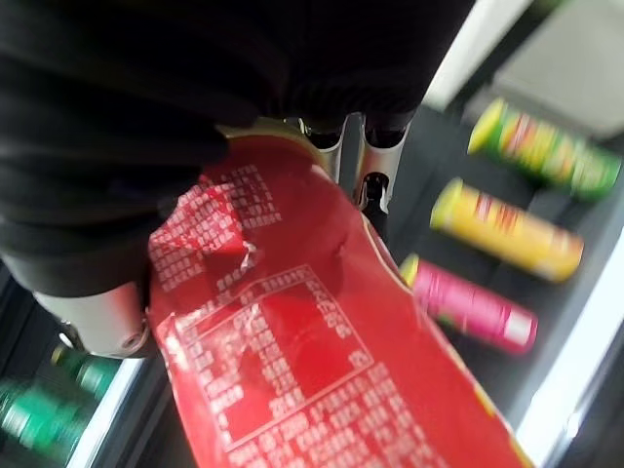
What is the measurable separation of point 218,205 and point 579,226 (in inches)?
25.97

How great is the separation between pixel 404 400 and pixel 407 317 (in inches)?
0.74

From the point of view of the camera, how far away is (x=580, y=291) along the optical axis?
1.462 feet

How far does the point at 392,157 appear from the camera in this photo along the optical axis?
0.13 meters

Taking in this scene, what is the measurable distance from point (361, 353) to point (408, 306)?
18 mm

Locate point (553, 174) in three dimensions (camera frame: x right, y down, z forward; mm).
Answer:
(415, -121, 486)

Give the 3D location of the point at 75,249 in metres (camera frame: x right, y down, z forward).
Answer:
(-0.044, 0.000, 0.061)

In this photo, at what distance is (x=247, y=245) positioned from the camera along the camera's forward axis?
84mm

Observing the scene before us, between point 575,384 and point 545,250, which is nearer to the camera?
point 575,384

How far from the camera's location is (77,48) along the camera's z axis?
0.04 metres

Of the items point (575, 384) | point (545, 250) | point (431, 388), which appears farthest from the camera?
point (545, 250)

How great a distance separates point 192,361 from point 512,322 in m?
0.55

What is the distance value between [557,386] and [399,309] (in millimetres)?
490

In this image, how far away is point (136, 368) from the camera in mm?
417

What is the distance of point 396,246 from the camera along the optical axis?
681 mm

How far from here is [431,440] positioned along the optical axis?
0.06 meters

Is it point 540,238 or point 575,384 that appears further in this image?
point 540,238

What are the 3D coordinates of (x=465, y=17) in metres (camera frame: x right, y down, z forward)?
(0.037, -0.050, 0.064)

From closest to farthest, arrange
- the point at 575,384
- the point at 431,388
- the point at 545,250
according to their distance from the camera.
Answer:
1. the point at 431,388
2. the point at 575,384
3. the point at 545,250

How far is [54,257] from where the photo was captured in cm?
6.1

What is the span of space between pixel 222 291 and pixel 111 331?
35mm

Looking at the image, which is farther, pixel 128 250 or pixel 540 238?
pixel 540 238

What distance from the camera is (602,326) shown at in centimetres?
38.6
